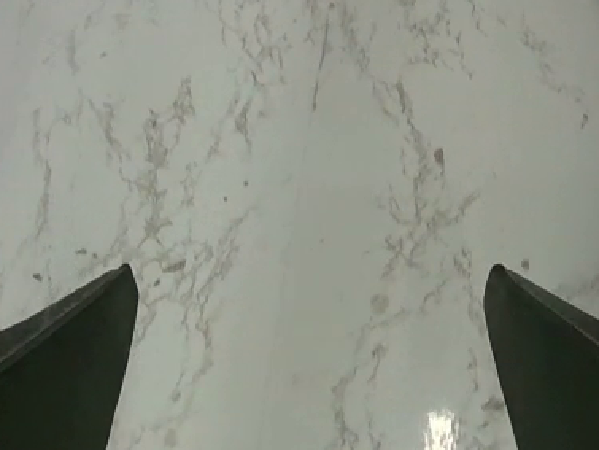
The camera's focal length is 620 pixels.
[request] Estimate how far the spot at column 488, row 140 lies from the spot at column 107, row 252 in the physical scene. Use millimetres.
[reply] ~357 millimetres
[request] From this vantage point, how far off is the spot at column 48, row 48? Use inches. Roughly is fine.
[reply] ~30 inches
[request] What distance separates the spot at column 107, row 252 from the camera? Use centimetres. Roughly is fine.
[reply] ~58 centimetres
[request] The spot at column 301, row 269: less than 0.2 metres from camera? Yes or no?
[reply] No
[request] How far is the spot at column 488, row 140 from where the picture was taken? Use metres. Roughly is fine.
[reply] ~0.40 metres
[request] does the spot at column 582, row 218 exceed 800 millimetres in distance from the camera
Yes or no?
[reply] No
